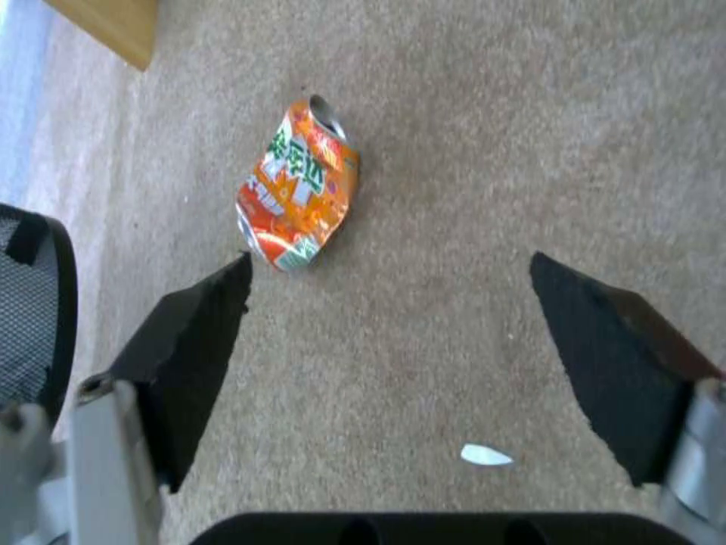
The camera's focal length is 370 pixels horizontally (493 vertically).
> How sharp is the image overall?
Slightly soft and blurry
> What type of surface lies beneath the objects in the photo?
A greyish-beige carpet
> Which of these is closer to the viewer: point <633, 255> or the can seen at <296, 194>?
point <633, 255>
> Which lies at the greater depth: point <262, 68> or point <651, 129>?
point <262, 68>
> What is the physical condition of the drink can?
Crushed and dented
